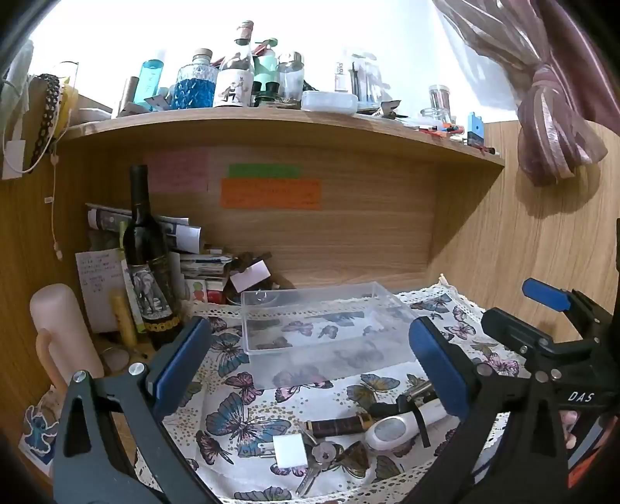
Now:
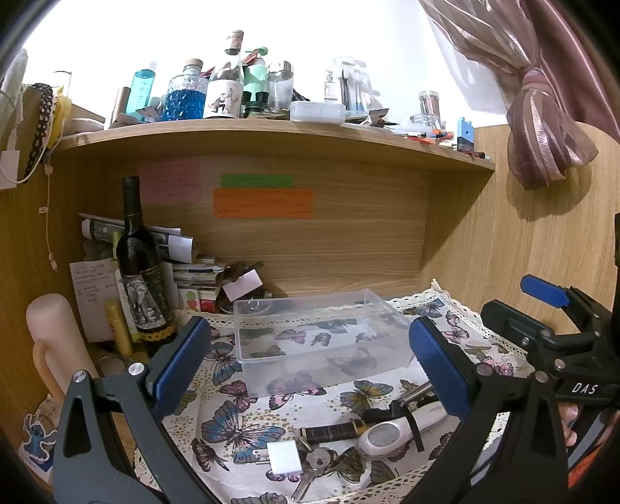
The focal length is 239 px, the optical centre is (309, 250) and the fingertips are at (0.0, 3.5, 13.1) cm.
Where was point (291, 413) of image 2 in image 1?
[297, 406]
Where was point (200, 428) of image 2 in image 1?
[204, 420]
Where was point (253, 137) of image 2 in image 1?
[263, 126]
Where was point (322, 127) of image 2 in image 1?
[334, 117]
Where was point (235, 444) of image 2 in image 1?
[240, 436]
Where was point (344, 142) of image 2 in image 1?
[355, 132]
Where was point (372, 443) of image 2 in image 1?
[378, 437]
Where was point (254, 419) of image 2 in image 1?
[259, 412]
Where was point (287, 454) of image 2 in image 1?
[292, 448]
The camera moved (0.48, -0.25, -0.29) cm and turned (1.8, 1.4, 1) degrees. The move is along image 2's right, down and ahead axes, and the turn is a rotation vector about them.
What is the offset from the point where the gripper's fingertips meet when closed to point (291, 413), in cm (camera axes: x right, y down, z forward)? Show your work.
Same point in image 1: (297, 406)
Lens distortion: too large to triangulate
Depth by eye ≈ 24.2 cm
Right of the camera ≈ -2.3 cm
Down from the camera ≈ 20.1 cm
Offset = (right, down, depth) - fingertips = (-2.3, 20.1, 24.2) - (0.0, 3.5, 13.1) = (-2.3, 16.6, 11.1) cm
Between the fingers? no
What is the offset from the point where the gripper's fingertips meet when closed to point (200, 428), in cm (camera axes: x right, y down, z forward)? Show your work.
Same point in image 1: (204, 420)
Lens distortion: too large to triangulate
Depth by eye ≈ 19.8 cm
Right of the camera ≈ -12.9 cm
Down from the camera ≈ 20.9 cm
Offset = (right, down, depth) - fingertips = (-12.9, 20.9, 19.8) - (0.0, 3.5, 13.1) = (-12.9, 17.4, 6.7) cm
Between the fingers? no
